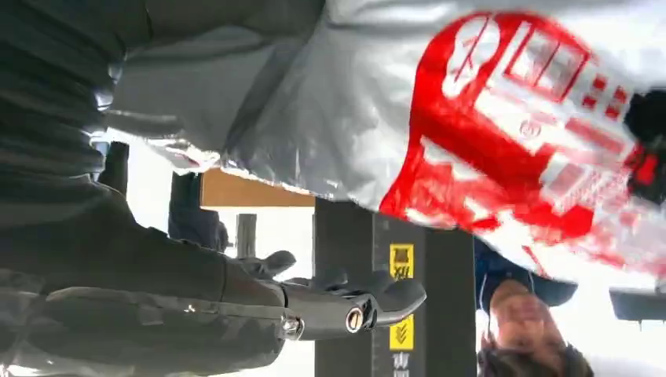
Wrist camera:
range to point (344, 217) = 316 millimetres
point (450, 241) distance to camera = 311 millimetres
camera range to point (386, 334) = 305 millimetres
point (354, 239) camera range = 314 millimetres
point (287, 199) depth (from camera) = 380 millimetres
camera-to-point (442, 294) distance = 306 millimetres
point (342, 211) camera distance = 317 millimetres
